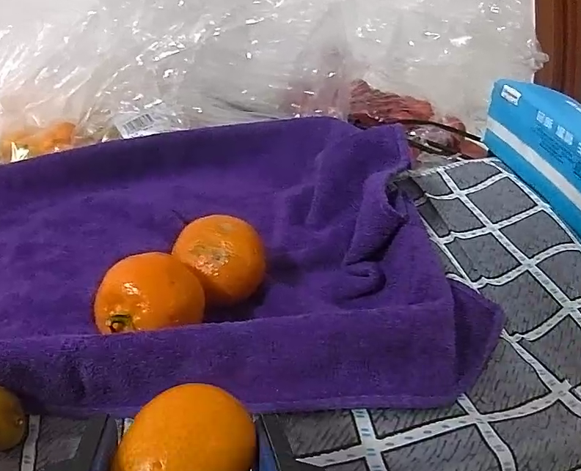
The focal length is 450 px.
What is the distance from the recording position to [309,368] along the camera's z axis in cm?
14.7

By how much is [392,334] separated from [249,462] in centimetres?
7.0

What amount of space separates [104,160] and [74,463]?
264 mm

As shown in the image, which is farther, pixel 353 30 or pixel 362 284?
pixel 353 30

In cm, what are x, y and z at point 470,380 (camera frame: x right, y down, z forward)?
(7.2, 5.2, 15.9)

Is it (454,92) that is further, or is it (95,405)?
(454,92)

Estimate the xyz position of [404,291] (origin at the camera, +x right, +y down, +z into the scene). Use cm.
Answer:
(4.8, 2.2, 18.5)

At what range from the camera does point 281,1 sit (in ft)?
0.924

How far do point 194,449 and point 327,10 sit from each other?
0.289 metres

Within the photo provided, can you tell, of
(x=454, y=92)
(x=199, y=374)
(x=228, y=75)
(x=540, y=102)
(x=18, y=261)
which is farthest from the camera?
(x=454, y=92)

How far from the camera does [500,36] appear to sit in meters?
0.374

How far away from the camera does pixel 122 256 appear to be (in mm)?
236

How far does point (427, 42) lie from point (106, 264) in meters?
0.348

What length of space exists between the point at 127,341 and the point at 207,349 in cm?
2.7

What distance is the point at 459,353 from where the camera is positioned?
0.534 ft

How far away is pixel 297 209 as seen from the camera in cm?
25.8

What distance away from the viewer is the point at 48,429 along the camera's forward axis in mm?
144

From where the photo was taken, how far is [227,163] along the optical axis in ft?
1.028

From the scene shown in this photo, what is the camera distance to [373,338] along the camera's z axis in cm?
14.7

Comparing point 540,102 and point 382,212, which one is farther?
point 540,102

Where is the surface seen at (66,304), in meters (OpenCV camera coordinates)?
(-0.111, 0.033, 0.203)

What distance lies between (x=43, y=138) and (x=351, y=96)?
26.3cm

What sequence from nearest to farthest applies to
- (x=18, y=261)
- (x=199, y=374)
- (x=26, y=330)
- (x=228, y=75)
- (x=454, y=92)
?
1. (x=199, y=374)
2. (x=26, y=330)
3. (x=18, y=261)
4. (x=228, y=75)
5. (x=454, y=92)
